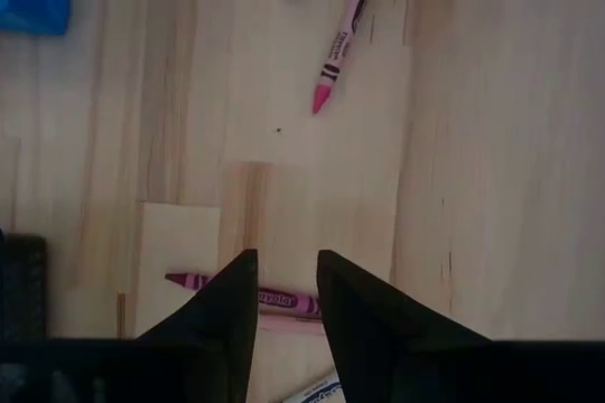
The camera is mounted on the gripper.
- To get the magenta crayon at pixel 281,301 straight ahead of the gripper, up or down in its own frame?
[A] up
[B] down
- B
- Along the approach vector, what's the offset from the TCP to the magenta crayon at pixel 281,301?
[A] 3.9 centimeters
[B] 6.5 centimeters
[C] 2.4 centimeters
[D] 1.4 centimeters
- B
